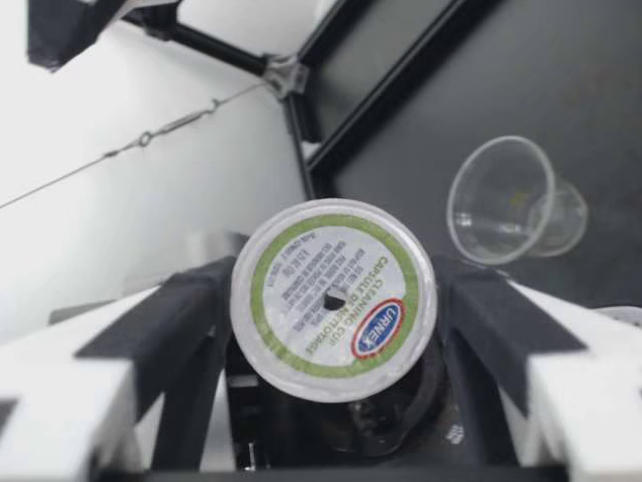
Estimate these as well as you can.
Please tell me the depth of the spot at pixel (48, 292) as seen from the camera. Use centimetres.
53.1 centimetres
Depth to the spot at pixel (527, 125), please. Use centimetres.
51.7 centimetres
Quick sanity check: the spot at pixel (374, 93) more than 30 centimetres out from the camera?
yes
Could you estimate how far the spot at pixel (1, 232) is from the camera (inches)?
20.9 inches
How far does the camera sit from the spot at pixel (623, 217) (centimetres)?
43.8 centimetres
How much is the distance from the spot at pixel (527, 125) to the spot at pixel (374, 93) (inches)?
7.4 inches
